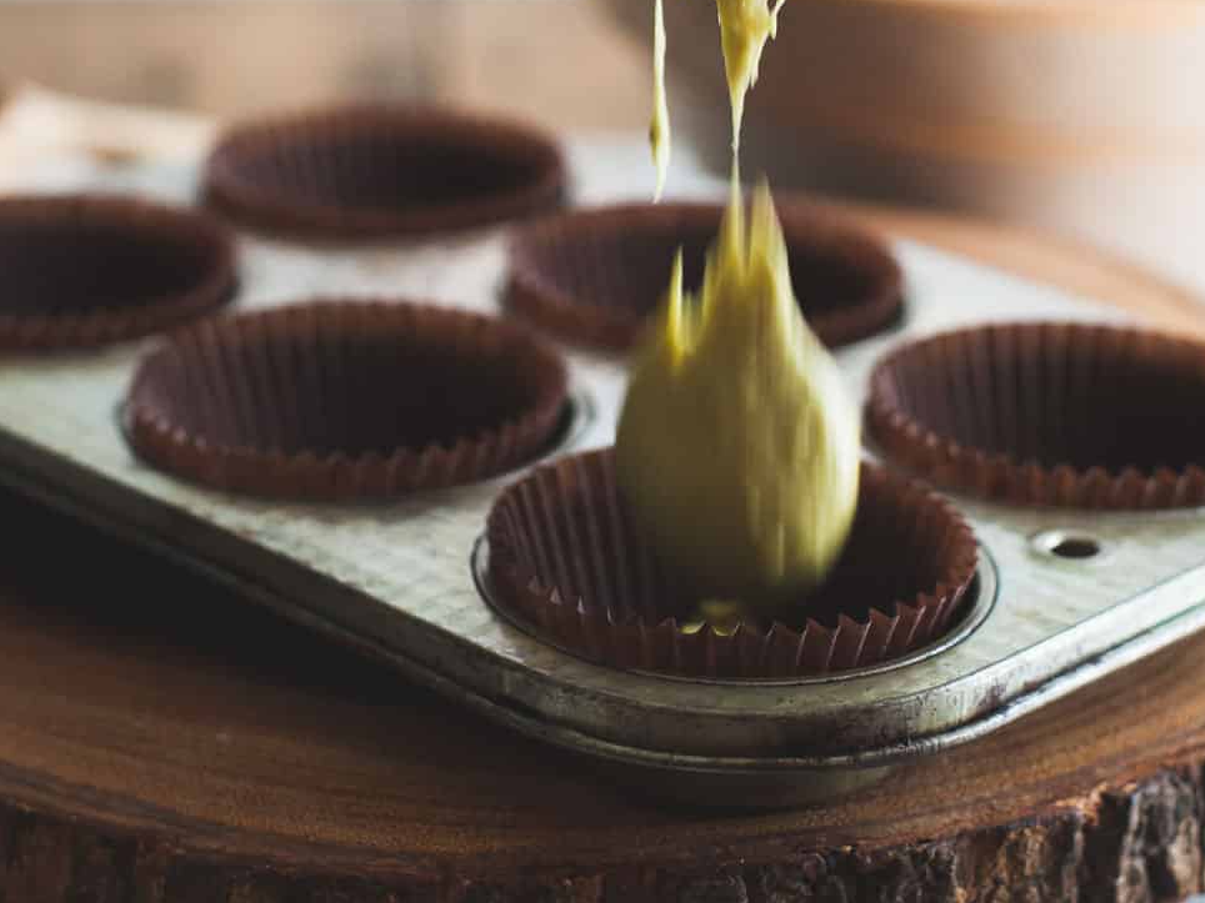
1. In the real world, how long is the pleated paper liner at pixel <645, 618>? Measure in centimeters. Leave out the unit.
6.8
